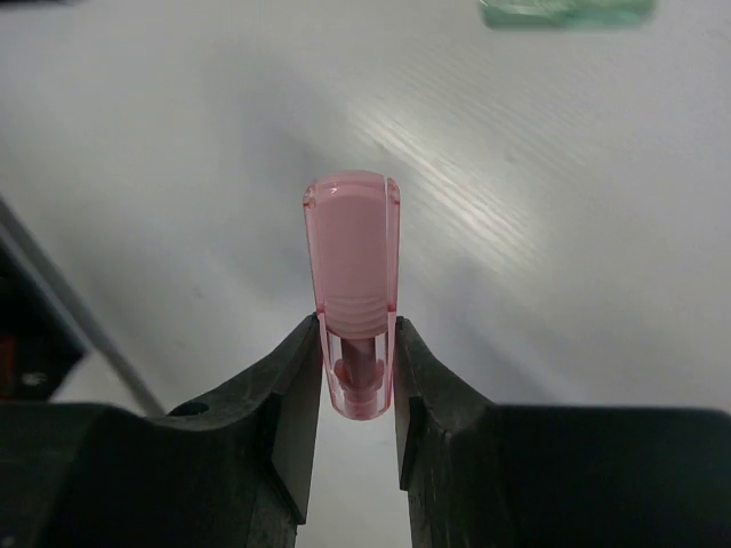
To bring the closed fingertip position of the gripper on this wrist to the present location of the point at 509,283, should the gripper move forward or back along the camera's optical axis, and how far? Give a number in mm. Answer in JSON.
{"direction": "forward", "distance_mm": 93}

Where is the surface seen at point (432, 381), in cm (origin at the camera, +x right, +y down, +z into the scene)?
(1.1, 2.2, 9.1)

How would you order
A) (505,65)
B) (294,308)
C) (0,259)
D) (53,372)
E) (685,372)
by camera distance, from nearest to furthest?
(685,372)
(505,65)
(294,308)
(53,372)
(0,259)

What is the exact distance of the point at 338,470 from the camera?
273mm

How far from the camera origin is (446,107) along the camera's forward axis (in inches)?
10.06

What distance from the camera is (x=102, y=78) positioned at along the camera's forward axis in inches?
13.53

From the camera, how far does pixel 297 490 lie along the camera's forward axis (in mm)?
96

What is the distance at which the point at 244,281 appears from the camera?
0.30 m

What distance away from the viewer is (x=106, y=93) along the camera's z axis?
0.34 metres

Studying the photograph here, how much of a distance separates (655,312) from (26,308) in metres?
0.44

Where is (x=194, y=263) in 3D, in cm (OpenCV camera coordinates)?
(-12.6, -0.5, 31.1)

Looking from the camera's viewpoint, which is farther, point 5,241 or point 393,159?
point 5,241

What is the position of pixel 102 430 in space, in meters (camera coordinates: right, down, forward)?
(-0.021, 0.012, 0.035)

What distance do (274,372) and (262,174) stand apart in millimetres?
223

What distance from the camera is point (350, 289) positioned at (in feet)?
0.44

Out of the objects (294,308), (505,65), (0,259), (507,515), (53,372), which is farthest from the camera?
(0,259)

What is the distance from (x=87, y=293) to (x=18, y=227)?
97 mm

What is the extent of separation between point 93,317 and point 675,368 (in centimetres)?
38.6

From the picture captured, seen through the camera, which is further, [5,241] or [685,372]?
[5,241]

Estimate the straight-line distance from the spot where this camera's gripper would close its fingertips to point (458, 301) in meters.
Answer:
0.11

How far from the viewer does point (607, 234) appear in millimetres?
227

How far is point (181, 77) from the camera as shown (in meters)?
0.32

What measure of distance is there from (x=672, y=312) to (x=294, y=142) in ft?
0.77

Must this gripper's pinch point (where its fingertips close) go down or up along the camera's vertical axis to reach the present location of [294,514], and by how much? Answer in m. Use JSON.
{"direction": "down", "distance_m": 0.031}

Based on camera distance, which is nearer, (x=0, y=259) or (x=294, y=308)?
(x=294, y=308)

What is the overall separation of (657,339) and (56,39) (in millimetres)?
478

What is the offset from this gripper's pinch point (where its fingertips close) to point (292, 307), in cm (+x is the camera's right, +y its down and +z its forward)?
(-4.7, 0.4, 13.6)
